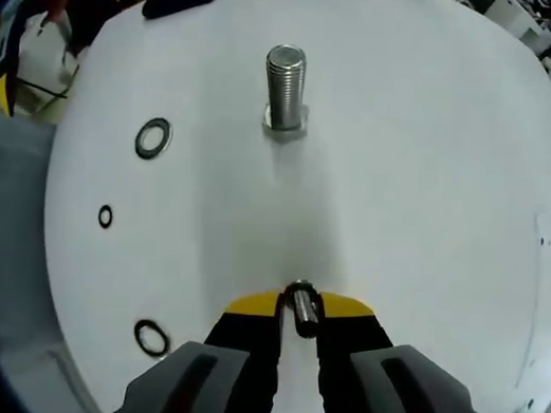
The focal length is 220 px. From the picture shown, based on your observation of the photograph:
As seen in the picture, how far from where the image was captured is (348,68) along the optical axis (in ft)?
0.51

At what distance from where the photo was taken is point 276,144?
0.482ft

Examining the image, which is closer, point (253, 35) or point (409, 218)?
point (409, 218)

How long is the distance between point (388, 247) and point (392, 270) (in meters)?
0.02

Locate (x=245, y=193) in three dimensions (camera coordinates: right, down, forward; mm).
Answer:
(-19, -8, 143)

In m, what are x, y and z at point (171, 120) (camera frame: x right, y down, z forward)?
(-0.082, -0.066, 0.154)

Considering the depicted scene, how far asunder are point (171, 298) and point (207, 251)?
4.5 cm

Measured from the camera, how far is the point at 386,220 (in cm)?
13.7

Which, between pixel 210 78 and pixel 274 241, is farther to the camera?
pixel 210 78

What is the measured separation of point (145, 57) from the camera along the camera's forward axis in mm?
169

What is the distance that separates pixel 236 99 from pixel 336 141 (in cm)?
8.1

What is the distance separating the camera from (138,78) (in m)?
0.17

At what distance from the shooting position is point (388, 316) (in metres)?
0.13

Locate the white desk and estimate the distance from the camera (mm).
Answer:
[421, 203], 137 mm

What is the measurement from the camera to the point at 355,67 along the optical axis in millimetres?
156

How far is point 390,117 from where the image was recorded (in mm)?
148

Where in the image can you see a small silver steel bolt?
(306, 312)

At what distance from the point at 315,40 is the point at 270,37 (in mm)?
42

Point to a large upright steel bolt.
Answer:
(286, 86)
